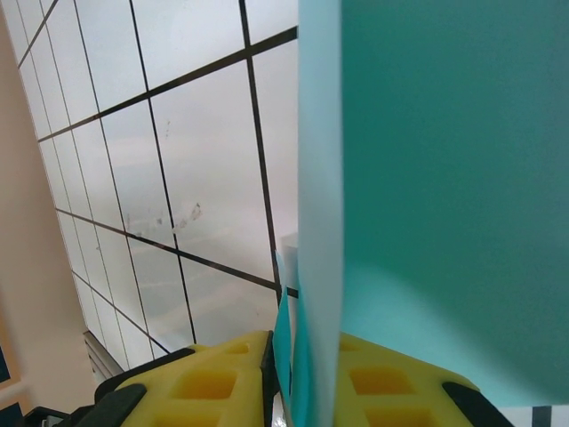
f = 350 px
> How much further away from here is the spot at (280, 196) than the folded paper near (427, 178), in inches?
2.0
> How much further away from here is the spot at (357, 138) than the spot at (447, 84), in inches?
0.8
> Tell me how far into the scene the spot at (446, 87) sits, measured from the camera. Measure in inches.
3.3
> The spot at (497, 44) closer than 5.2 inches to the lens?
Yes.
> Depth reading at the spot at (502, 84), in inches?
3.1
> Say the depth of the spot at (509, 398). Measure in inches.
3.7
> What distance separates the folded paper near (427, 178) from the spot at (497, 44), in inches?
1.3
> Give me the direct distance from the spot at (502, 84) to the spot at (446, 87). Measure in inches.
0.5
